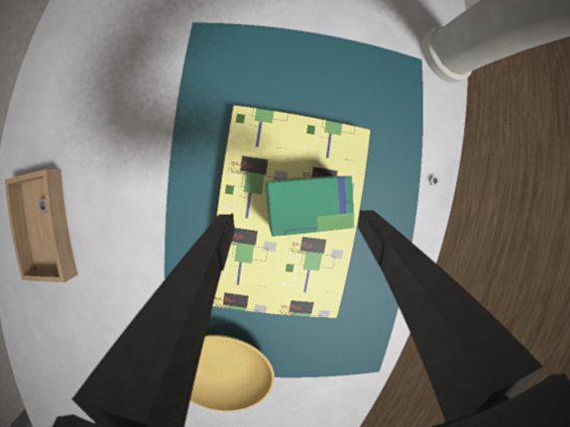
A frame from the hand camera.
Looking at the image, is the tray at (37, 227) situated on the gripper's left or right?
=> left
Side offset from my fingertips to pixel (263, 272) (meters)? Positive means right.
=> -0.026
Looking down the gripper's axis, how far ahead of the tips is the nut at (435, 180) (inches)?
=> 7.1
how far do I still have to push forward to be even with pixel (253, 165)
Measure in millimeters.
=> 136
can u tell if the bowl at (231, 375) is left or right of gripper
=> left
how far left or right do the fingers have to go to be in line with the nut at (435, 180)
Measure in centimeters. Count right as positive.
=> 20.9
